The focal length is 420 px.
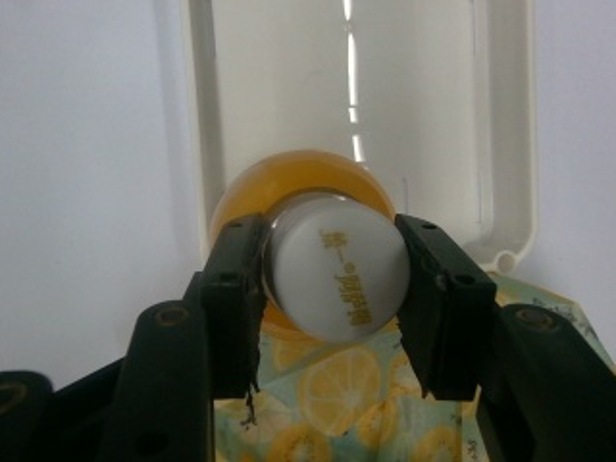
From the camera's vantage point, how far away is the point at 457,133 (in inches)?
11.27

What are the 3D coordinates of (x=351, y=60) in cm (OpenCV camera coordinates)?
(2.7, -10.8, 26.6)

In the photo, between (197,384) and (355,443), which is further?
(355,443)

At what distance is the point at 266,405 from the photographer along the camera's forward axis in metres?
0.272

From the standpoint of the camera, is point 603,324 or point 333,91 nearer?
point 333,91

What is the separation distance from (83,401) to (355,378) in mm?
157

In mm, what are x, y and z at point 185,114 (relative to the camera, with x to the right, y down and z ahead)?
(-74, -71, 250)

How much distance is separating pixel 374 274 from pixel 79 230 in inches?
8.41

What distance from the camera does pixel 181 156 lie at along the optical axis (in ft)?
0.827

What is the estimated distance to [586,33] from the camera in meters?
0.305

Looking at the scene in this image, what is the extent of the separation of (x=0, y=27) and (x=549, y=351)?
294 millimetres

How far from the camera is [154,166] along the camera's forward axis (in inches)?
9.80

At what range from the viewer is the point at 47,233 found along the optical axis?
239mm

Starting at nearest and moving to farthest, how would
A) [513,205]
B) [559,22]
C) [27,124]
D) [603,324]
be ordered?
[27,124], [513,205], [559,22], [603,324]

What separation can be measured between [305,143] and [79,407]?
8.69 inches

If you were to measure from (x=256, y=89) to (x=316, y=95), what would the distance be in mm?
37

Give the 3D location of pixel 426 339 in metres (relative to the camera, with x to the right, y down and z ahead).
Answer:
(0.023, 0.022, 0.085)

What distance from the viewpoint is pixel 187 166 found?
25.3 centimetres

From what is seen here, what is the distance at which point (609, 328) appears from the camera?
0.332 metres

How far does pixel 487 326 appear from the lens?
0.079 metres

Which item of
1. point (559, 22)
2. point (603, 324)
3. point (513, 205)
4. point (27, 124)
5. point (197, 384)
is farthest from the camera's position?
point (603, 324)

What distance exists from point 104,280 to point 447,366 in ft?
0.737

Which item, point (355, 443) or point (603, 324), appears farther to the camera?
point (603, 324)
